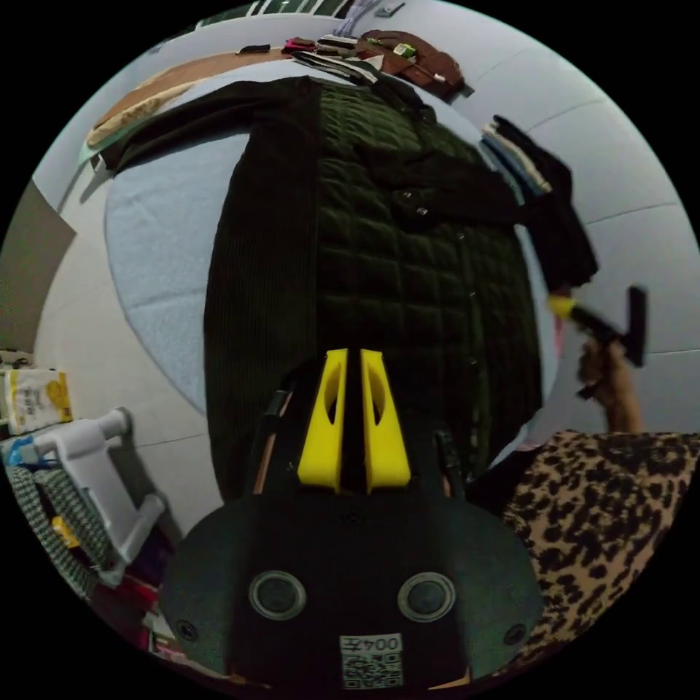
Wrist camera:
If I'm looking through this camera, how far away is the point at <258, 270>?
14.0 centimeters
does the point at <305, 265> exceed 30 centimeters in distance from the camera
True or false?
false
The point at <360, 198> vs the point at <259, 264>, which is nearer the lens?
the point at <259, 264>
